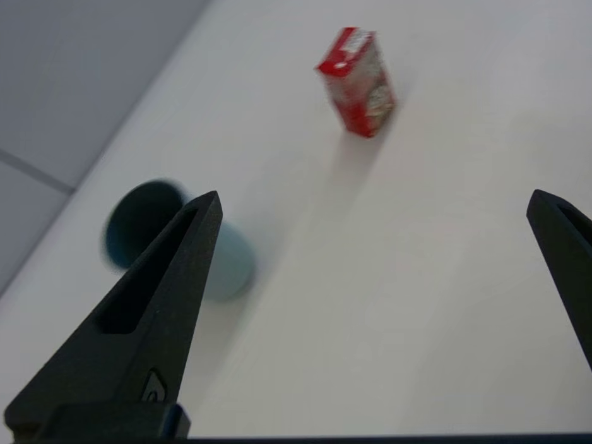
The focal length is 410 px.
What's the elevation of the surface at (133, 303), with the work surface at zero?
9.4 inches
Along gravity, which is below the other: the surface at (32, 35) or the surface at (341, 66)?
the surface at (341, 66)
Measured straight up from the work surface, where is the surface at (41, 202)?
0.9 inches
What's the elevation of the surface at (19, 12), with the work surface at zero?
5.6 inches
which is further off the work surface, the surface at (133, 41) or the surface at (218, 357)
the surface at (133, 41)
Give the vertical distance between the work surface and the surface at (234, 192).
0.0 inches
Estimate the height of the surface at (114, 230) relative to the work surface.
3.9 inches
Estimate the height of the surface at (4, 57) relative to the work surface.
5.1 inches
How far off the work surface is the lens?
12.0 inches
